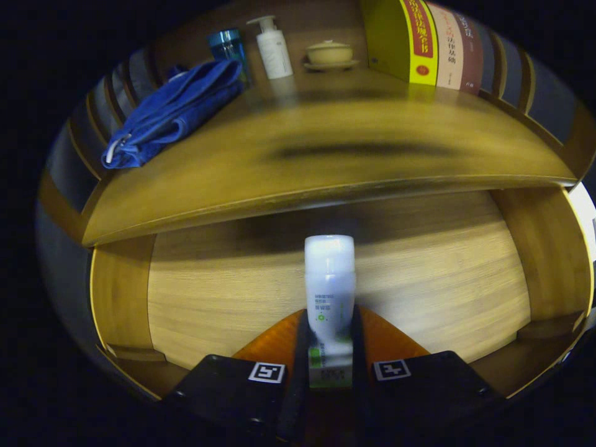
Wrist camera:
| the open light wooden drawer at (424,280) observed depth | 0.148 m. |
| camera range to pixel (277,257) | 0.188 m. |
| depth reading for the wooden countertop at (331,155) | 0.101 m. |
